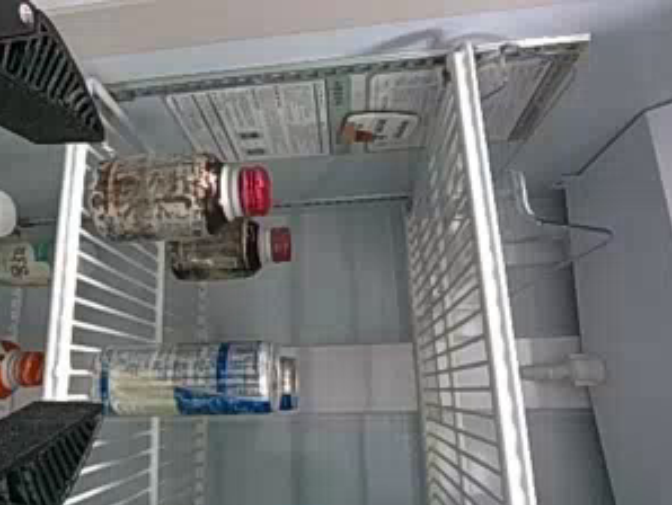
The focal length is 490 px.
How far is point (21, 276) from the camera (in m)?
0.549
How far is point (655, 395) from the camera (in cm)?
45.4
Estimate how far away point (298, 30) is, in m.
0.351
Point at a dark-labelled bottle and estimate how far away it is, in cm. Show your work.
Pixel: (228, 255)
Endpoints: (172, 272), (290, 232)
Apparent size = √((290 − 172)² + (272 − 232)²) = 125 px
Real size ≈ 13.0 cm
Distance from the camera = focal length × real size / apparent size = 490 × 13.0 / 125 = 51.0 cm
